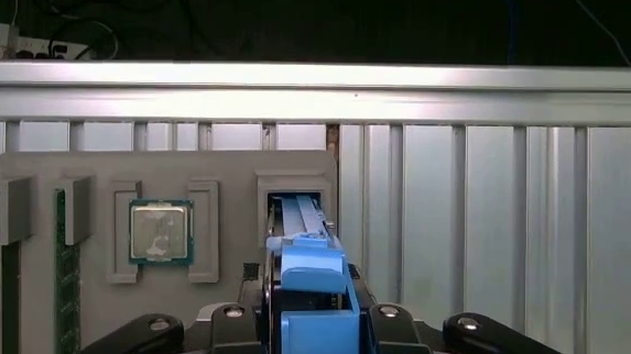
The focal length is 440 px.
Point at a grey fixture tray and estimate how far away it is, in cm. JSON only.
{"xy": [225, 176], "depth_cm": 26.3}
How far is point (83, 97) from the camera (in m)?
0.269
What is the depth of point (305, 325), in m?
0.106
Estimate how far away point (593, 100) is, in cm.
27.7
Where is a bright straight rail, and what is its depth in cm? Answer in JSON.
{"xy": [279, 76], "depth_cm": 27.2}
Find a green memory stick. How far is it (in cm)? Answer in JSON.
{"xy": [64, 286], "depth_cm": 24.4}
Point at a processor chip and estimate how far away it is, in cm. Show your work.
Pixel: (160, 232)
Endpoints: (128, 231), (192, 231)
Span in the image = 192 - 128 = 64 px
True span ≈ 3.7 cm
Depth = focal length * true span / span in the image = 440 * 3.7 / 64 = 25.4 cm
